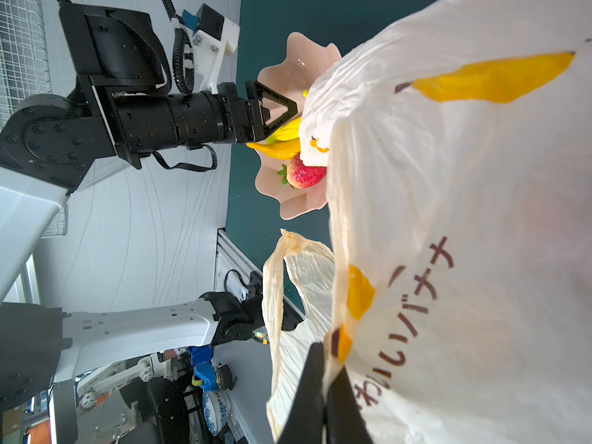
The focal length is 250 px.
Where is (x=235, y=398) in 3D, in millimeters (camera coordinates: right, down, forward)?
(-188, 526, 816)

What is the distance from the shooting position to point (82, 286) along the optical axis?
0.682 metres

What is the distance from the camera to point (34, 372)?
0.301 m

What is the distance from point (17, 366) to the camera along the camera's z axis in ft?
0.951

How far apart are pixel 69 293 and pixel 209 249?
34.5 centimetres

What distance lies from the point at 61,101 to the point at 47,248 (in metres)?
0.526

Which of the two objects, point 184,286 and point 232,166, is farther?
point 184,286

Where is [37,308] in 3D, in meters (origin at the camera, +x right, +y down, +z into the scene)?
(-0.300, 0.094, 0.315)

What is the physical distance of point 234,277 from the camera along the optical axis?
735 mm

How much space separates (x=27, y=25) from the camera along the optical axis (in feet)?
1.480

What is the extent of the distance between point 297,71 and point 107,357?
478 mm

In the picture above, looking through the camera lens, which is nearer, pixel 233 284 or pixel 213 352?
pixel 233 284

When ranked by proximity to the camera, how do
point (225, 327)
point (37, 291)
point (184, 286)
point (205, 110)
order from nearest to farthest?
1. point (205, 110)
2. point (225, 327)
3. point (37, 291)
4. point (184, 286)

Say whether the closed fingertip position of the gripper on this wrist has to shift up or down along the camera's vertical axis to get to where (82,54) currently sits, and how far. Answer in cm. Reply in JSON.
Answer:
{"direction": "up", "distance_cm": 18.8}

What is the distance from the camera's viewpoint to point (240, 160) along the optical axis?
0.666 metres

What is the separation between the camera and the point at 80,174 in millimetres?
262

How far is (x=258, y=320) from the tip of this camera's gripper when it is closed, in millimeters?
476

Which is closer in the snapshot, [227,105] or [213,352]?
[227,105]

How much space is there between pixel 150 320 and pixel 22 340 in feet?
0.422

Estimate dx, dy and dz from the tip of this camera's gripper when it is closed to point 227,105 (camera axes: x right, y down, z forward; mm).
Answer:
(-92, -179, 206)

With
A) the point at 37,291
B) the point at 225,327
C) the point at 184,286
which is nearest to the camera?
the point at 225,327

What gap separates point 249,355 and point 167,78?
26.11 inches

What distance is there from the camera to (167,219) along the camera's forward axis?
0.727 metres

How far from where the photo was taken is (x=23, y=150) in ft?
0.772

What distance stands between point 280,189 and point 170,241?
481 mm

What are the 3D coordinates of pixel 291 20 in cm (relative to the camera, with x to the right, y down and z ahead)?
(-0.7, -34.9, 46.2)
